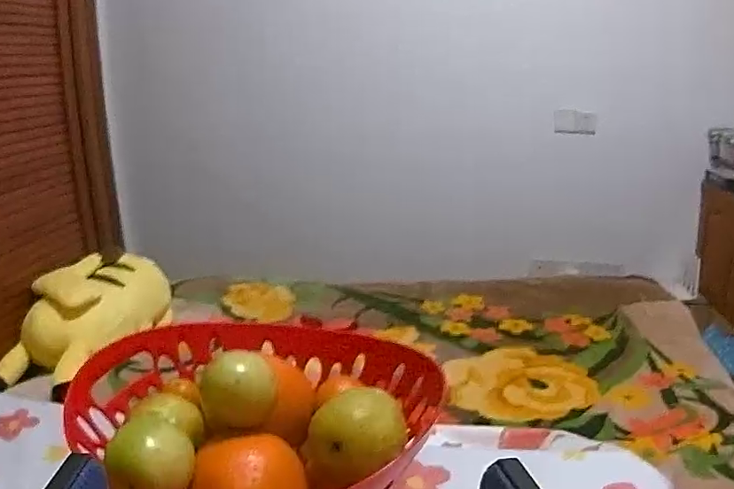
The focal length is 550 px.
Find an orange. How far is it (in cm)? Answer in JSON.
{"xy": [251, 475], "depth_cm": 29.5}
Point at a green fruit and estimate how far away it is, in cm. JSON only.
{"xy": [236, 387], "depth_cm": 32.4}
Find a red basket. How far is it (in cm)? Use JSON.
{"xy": [172, 351], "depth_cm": 43.6}
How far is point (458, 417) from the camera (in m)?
0.932
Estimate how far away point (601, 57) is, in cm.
169.5
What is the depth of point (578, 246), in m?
2.019
